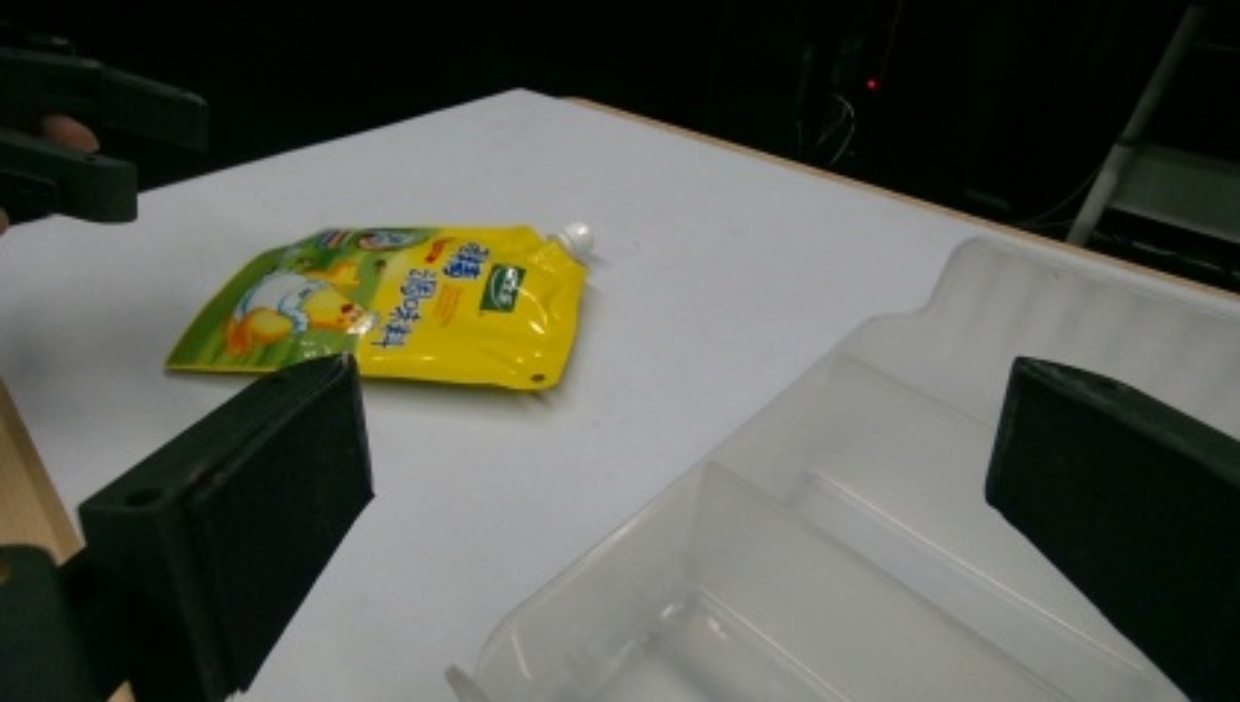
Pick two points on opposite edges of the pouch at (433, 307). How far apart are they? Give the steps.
True size ≈ 20.7 cm
Edges: (206, 307), (580, 307)
Size in pixels = 580 - 206 = 374 px
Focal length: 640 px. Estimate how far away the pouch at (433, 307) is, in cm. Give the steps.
Distance from the camera = focal length × true size / size in pixels = 640 × 20.7 / 374 = 35.4 cm
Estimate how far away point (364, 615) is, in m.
0.215
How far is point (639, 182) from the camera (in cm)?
49.7
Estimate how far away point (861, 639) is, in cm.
16.8
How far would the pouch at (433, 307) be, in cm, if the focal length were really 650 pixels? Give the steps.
Distance from the camera = focal length × true size / size in pixels = 650 × 20.7 / 374 = 36.0 cm
